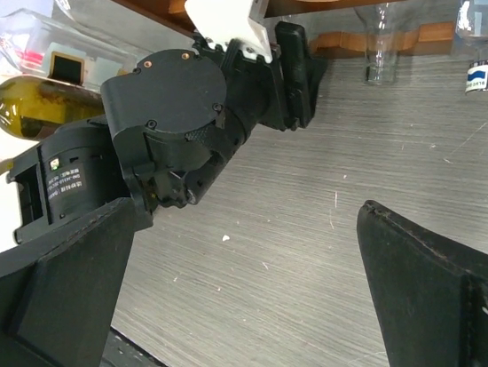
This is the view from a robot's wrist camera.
Is less or more of the whisky bottle at (47, 50) found on the photo's right half than on its left half? -> less
Should someone who says the whisky bottle at (47, 50) appears left of the gripper in the wrist camera view be corrected? -> no
